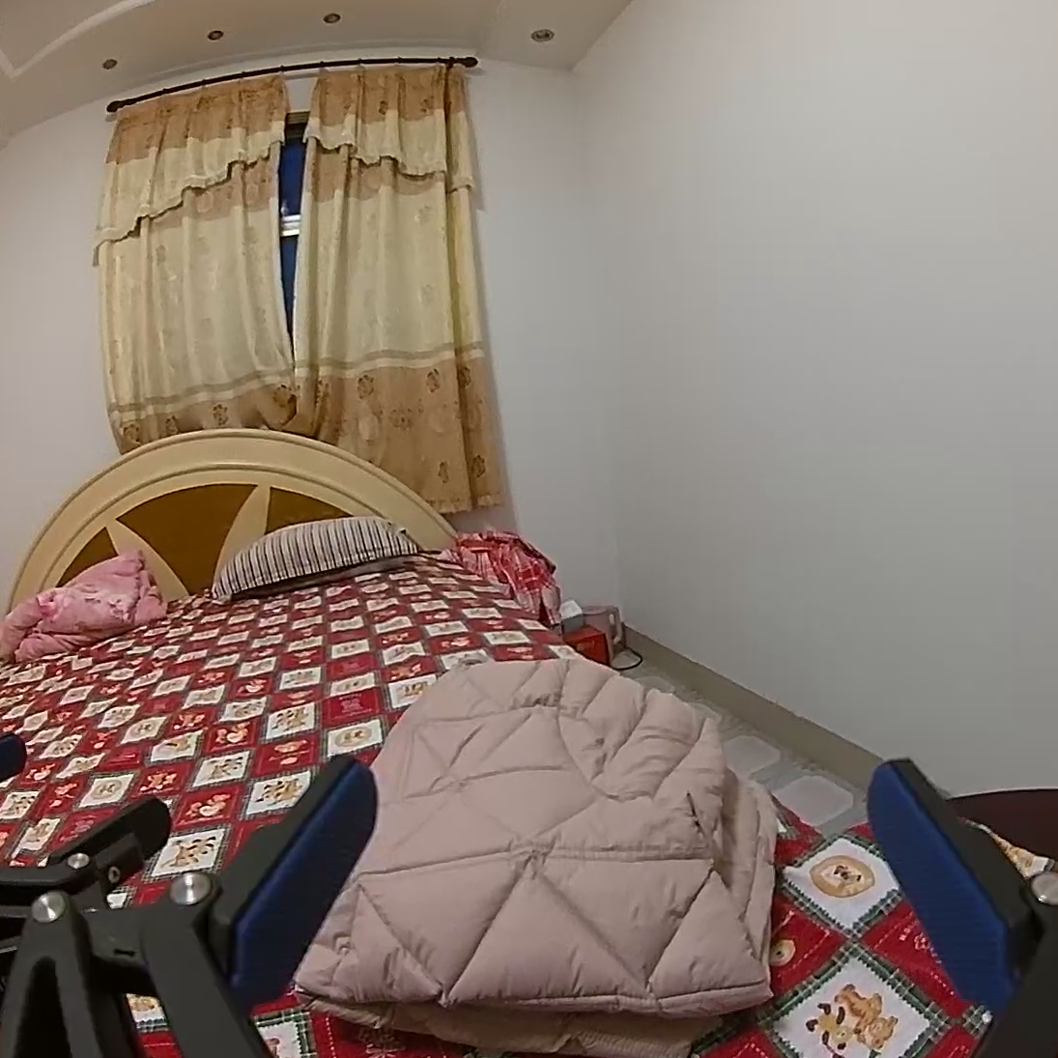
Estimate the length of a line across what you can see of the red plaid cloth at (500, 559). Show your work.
Actual size ≈ 41.6 cm
Edge pixels: (461, 534), (561, 598)
Size in the image = √((561 - 461)² + (598 - 534)²) = 119 px
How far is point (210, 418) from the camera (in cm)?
162.5
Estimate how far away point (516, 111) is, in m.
1.868
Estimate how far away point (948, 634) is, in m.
1.165
